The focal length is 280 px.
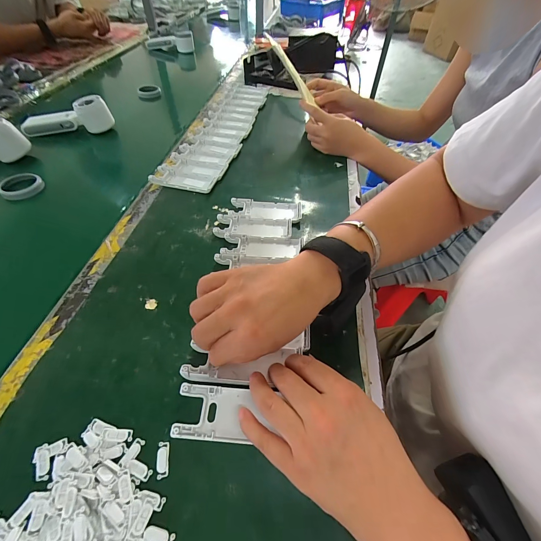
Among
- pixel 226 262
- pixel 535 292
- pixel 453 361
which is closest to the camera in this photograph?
pixel 535 292

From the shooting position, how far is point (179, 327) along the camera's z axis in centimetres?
28.4

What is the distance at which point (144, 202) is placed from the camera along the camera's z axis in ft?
1.407

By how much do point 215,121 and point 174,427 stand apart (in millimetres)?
594

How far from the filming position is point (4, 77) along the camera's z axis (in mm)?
682

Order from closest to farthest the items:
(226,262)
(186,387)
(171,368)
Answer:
1. (186,387)
2. (171,368)
3. (226,262)

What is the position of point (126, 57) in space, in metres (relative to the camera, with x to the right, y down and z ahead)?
(-0.567, -0.840, 1.086)

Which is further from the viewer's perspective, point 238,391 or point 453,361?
point 238,391

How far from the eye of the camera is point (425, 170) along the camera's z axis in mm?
276

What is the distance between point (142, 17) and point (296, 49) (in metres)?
1.081

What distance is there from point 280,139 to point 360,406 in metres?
0.553

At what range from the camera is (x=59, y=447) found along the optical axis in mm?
212

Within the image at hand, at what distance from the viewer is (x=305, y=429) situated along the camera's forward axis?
175 mm

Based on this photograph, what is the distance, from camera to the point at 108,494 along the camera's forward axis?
18.8cm

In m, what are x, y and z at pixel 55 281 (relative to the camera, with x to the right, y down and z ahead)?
(-0.381, 0.019, 0.488)

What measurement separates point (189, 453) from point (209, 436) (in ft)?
0.067

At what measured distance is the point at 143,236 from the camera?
371 millimetres

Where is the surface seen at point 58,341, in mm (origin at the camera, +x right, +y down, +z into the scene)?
(-208, 70, 271)

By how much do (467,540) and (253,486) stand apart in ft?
0.432

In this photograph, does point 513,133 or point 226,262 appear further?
point 226,262

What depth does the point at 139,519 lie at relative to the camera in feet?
0.609

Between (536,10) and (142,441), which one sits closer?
(142,441)

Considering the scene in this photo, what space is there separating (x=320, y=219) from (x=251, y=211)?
0.103 meters
